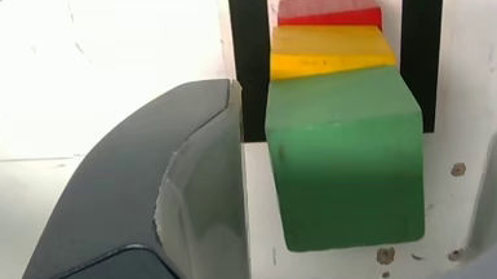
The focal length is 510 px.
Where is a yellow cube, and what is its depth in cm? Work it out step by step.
Location: (331, 52)
Opposite edges: (271, 53), (387, 40)
Size in the image = √((387 − 271)² + (53 − 40)²) = 117 px
Real size ≈ 4.2 cm
Depth = focal length × real size / size in the image = 510 × 4.2 / 117 = 18.3 cm
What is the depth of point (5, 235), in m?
0.308
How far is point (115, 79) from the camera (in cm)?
25.8
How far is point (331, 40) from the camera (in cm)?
18.0
